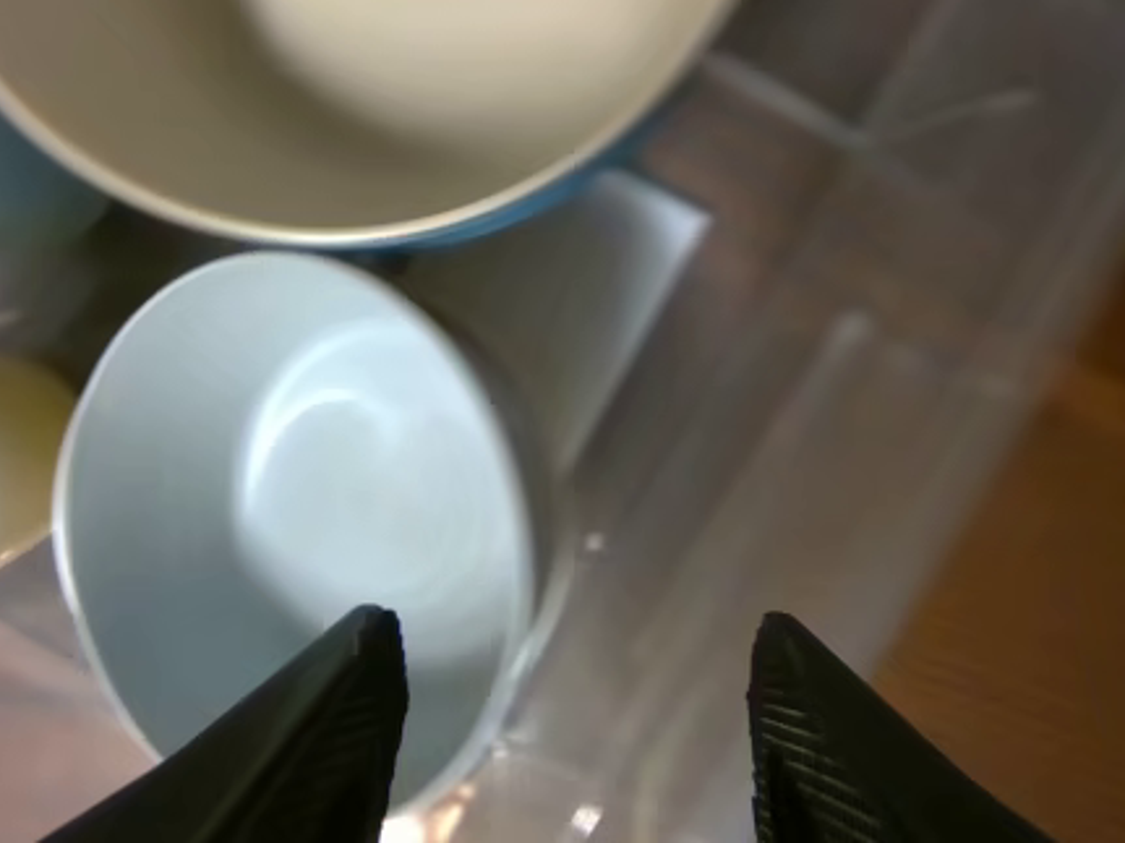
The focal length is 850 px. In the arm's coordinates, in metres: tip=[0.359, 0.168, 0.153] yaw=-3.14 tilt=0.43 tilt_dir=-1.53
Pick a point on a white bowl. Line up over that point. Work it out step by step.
White bowl: at (293, 486)
Spot straight below the gripper: (577, 484)
Error right in the image ≈ -0.077 m
Error up in the image ≈ 0.002 m
Image right, in the arm's axes = (cos(yaw), sin(yaw)) = (cos(-3.14), sin(-3.14)) = (-1.000, -0.002)
Image up, in the arm's axes = (-sin(yaw), cos(yaw)) = (0.002, -1.000)
Move = error right × image right + error up × image up = -0.077 × (-1.000, -0.002) + 0.002 × (0.002, -1.000) = (0.077, -0.002) m
Goal = tip + move = (0.359, 0.168) + (0.077, -0.002) = (0.436, 0.166) m
Distance to move = √(0.077² + (-0.002)²) = 0.077 m
Lined up before moving (within 0.02 m)? 0.077 ≥ 0.02, so no
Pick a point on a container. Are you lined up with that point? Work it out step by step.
Container: at (920, 152)
Spot straight below the gripper: (577, 484)
Error right in the image ≈ 0.101 m
Error up in the image ≈ 0.100 m
Image right, in the arm's axes = (cos(yaw), sin(yaw)) = (cos(-3.14), sin(-3.14)) = (-1.000, -0.002)
Image up, in the arm's axes = (-sin(yaw), cos(yaw)) = (0.002, -1.000)
Move = error right × image right + error up × image up = 0.101 × (-1.000, -0.002) + 0.100 × (0.002, -1.000) = (-0.101, -0.100) m
Goal = tip + move = (0.359, 0.168) + (-0.101, -0.100) = (0.258, 0.068) m
Distance to move = √((-0.101)² + (-0.100)²) = 0.142 m
Lined up (within 0.02 m)? 0.142 ≥ 0.02, so no
